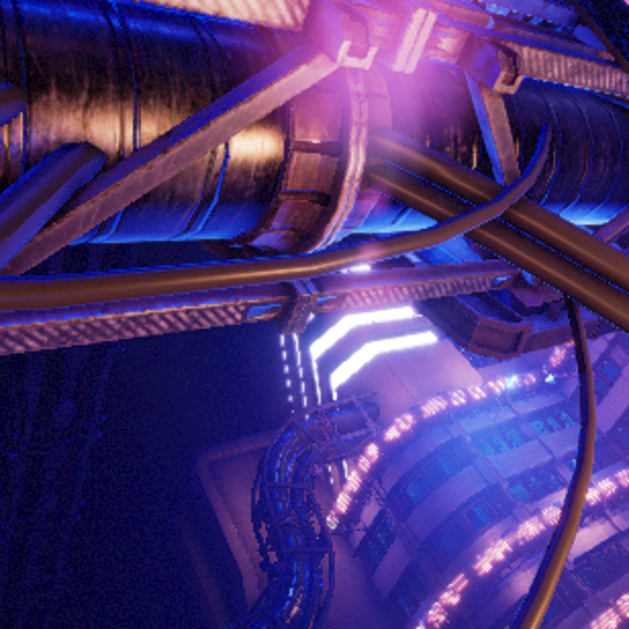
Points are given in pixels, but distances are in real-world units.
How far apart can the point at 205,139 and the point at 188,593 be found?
136 feet

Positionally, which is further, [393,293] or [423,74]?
[393,293]

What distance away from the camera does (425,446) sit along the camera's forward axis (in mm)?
34816

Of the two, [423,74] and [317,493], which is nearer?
[423,74]

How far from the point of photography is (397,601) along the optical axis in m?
36.9

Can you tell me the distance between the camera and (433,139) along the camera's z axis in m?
4.32

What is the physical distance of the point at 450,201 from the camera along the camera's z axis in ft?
13.0

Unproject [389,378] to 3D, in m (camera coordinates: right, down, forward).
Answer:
(4.50, 3.53, 38.55)

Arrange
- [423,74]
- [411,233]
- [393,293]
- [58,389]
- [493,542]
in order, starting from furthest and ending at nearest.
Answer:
[493,542], [58,389], [393,293], [423,74], [411,233]

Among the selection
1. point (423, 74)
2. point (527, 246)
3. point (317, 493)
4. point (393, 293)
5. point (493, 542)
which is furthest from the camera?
point (317, 493)

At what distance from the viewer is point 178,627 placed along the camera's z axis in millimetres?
49401

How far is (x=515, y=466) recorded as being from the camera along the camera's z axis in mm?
34786

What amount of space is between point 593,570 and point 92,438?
2367cm

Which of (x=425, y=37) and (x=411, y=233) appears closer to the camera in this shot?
(x=411, y=233)

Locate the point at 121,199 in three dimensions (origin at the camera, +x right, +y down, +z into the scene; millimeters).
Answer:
(-846, -530, 2955)

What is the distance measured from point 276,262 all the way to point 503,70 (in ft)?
6.41

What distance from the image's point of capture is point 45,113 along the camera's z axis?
2965 mm

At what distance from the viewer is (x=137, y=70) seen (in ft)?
10.4

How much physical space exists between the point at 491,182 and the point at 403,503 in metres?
33.2

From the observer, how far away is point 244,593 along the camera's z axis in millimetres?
34932

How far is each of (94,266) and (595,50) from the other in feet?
56.5

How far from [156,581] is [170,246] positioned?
33.9 metres

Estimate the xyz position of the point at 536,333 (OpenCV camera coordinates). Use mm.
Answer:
(2210, 169, 6365)
